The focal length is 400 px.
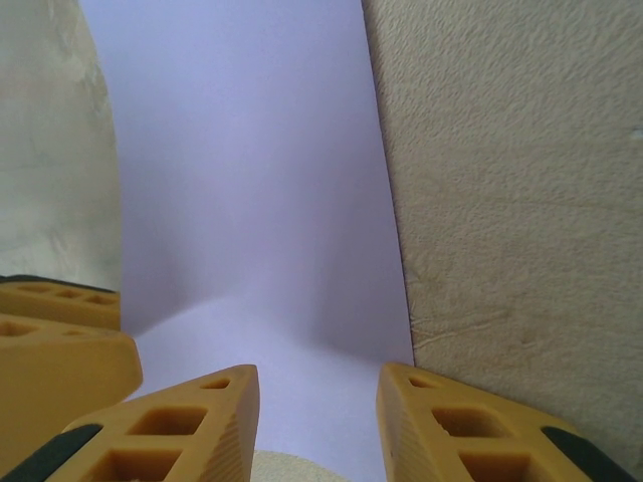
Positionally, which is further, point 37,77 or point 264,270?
point 37,77

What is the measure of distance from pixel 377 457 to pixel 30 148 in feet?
0.775

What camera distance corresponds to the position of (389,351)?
0.294 ft

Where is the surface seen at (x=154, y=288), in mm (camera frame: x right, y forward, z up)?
(-63, 150, -19)

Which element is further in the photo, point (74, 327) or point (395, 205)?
point (74, 327)

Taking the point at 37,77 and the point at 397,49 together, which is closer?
the point at 397,49

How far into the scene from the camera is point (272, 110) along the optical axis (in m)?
0.092

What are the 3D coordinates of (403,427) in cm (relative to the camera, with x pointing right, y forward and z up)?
(1.6, 7.4, -3.5)

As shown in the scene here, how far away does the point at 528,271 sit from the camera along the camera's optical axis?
0.215 feet

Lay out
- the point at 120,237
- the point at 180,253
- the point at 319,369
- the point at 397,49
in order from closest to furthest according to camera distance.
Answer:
the point at 397,49
the point at 319,369
the point at 180,253
the point at 120,237

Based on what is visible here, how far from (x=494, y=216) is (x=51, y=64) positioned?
0.191 meters

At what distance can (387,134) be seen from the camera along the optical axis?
0.248 feet

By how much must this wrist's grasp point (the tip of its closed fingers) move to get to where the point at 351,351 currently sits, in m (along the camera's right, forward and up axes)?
(0.007, 0.003, 0.006)

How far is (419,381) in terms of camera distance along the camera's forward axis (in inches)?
3.22

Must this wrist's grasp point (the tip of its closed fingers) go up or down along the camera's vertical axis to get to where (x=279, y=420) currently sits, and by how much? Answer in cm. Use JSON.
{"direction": "down", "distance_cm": 2.4}

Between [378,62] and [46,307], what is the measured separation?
129mm

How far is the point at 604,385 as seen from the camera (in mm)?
63

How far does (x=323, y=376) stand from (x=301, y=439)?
0.030 m

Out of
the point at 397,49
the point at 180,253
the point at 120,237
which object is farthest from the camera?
the point at 120,237

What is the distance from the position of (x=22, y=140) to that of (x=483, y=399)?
26.5 centimetres

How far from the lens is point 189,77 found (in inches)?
4.29

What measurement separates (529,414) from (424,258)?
0.032 m

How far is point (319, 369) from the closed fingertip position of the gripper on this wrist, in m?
0.012

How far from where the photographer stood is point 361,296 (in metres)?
0.090

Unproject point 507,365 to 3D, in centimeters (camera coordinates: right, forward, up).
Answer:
(3.5, 7.2, -2.3)

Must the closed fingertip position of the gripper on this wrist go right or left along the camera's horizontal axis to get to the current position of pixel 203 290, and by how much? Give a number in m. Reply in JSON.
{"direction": "left", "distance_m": 0.039}

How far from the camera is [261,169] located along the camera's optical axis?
10.0cm
